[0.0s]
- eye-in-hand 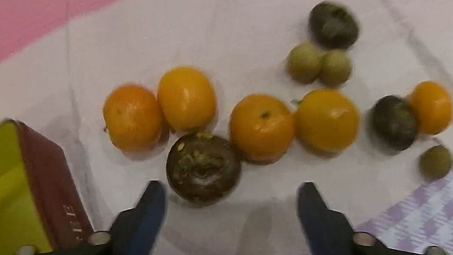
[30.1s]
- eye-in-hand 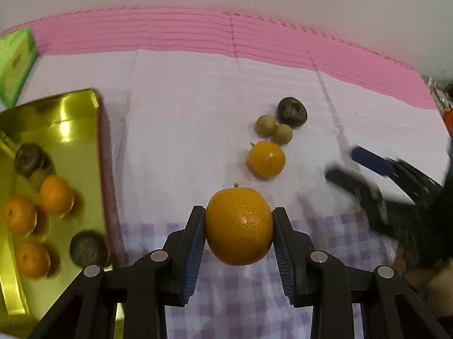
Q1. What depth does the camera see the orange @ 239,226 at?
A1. 3.9 inches

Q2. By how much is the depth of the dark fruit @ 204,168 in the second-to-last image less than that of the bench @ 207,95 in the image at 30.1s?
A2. 5.9 inches

